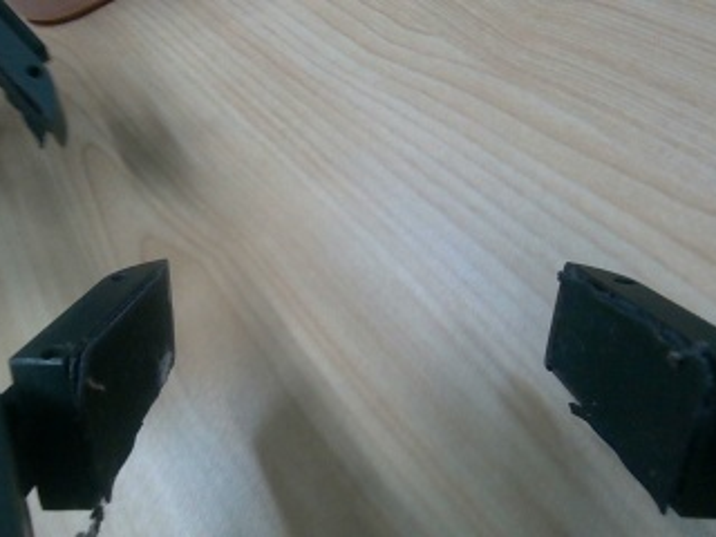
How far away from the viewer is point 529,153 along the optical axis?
6.02 inches

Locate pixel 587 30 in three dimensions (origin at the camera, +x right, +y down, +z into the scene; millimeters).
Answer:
(80, -84, 179)

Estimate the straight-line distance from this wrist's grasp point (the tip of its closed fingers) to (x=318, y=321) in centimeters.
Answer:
2.1

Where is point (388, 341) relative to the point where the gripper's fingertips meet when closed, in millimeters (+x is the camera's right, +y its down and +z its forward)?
(9, 10, 14)

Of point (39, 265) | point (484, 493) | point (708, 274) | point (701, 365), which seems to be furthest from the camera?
point (39, 265)

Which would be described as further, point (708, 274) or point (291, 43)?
point (291, 43)

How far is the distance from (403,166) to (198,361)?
0.09 m

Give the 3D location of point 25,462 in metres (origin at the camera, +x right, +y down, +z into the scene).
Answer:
(-0.044, 0.026, 0.060)

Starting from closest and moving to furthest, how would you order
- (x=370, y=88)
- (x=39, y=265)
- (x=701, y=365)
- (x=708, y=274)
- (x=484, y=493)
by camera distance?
(x=701, y=365), (x=484, y=493), (x=708, y=274), (x=39, y=265), (x=370, y=88)

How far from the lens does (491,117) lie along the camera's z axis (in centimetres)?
16.2

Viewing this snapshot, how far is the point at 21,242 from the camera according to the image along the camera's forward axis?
0.510 feet

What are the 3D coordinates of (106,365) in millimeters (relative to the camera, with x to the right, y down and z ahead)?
(-36, 14, 66)

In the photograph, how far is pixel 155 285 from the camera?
83mm

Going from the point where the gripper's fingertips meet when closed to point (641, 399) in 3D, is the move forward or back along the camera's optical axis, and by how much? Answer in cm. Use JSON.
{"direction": "back", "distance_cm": 3.6}

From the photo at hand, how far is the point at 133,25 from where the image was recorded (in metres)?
0.22

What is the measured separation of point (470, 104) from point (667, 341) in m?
0.12

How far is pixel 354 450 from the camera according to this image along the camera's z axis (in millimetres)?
113

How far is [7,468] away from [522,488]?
0.314 feet

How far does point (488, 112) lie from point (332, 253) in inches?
2.83

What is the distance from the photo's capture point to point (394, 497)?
4.22 inches

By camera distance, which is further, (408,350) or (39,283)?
(39,283)

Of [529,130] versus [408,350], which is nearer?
[408,350]

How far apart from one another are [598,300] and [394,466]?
5.7 centimetres

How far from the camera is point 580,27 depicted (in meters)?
0.18

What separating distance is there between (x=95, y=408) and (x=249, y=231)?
91 mm

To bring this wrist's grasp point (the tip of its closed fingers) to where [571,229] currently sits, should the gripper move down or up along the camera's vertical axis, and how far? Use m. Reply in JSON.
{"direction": "up", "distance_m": 0.019}

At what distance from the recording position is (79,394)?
0.195 feet
